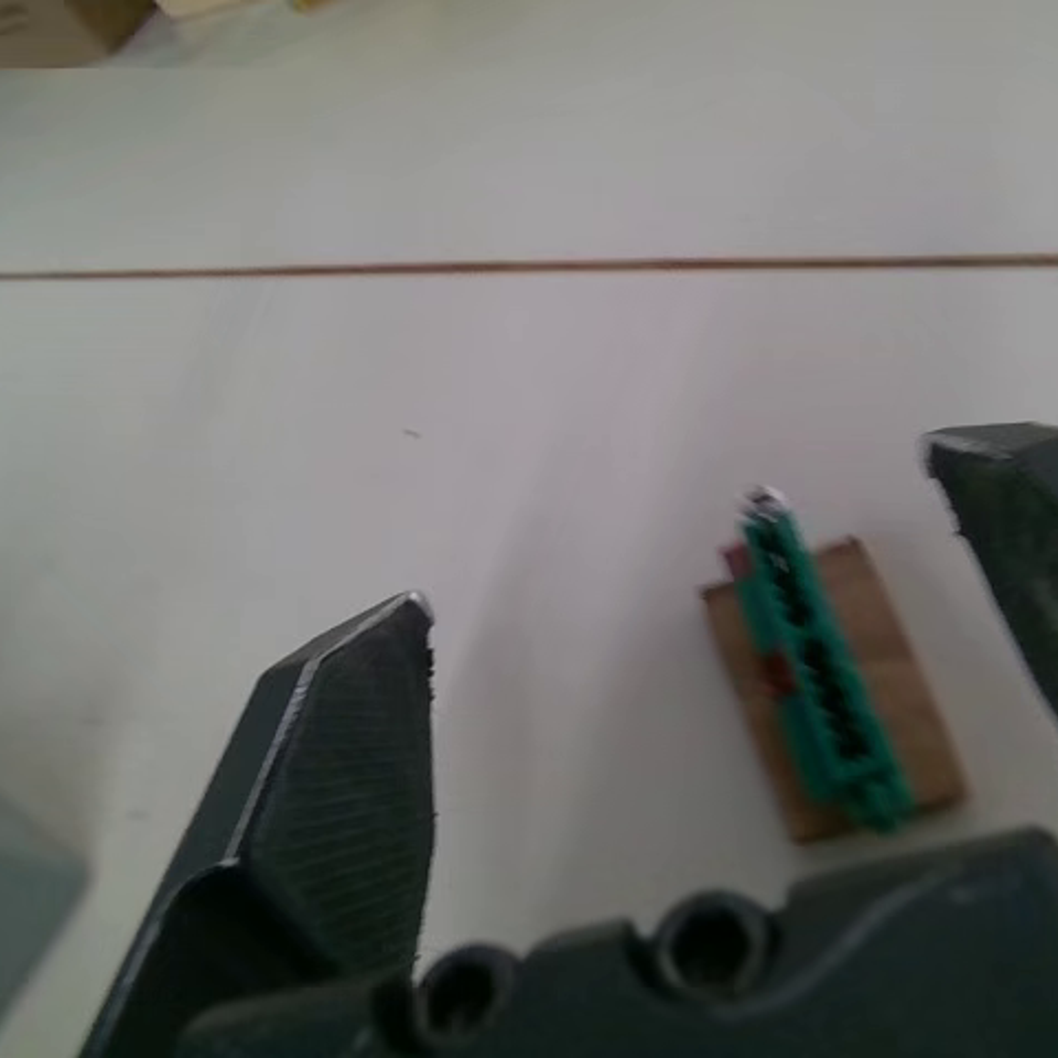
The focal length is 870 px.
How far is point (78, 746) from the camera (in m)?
0.16
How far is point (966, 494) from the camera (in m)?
0.09
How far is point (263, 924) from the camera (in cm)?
6.6
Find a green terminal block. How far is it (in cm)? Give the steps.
Pixel: (840, 748)
Opposite edges: (743, 518), (873, 826)
Size in the image = sqrt((873 - 743)^2 + (826 - 518)^2) = 334 px
True size ≈ 4.4 cm
Distance = focal length * true size / size in the image = 870 * 4.4 / 334 = 11.5 cm
